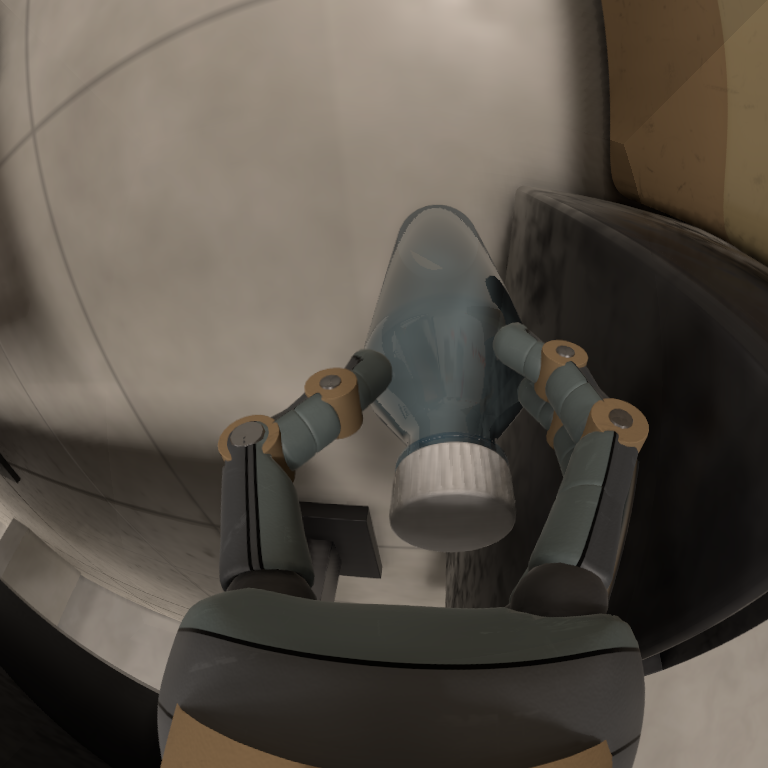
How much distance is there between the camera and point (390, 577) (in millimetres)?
730

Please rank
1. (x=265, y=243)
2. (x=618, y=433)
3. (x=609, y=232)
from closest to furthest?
1. (x=618, y=433)
2. (x=609, y=232)
3. (x=265, y=243)

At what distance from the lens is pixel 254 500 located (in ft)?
0.219

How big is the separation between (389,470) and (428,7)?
20.58 inches

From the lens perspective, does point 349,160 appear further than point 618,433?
Yes

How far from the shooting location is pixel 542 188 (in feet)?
0.789

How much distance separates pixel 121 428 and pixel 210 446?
0.204 meters

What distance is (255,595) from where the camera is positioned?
45mm

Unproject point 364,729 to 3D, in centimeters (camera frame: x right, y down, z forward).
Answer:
(-0.2, 3.3, 2.2)

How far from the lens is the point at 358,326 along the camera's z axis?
0.350 m

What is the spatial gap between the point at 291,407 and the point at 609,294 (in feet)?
0.414

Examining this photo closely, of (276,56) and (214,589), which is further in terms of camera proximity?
(214,589)

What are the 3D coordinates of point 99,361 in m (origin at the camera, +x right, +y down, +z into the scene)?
(-0.435, -0.034, 0.420)

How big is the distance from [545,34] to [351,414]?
1.059 feet

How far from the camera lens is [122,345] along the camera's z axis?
0.396m

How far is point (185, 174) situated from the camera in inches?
10.27

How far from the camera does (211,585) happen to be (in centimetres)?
102.8

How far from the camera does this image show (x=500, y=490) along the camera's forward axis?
0.080m

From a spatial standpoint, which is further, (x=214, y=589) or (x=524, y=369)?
(x=214, y=589)

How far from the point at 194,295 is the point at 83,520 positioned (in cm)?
127.6

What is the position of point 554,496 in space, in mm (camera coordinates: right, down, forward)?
(90, 60, 167)

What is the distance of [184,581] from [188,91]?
1.490 metres

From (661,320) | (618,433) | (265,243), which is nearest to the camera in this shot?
(618,433)
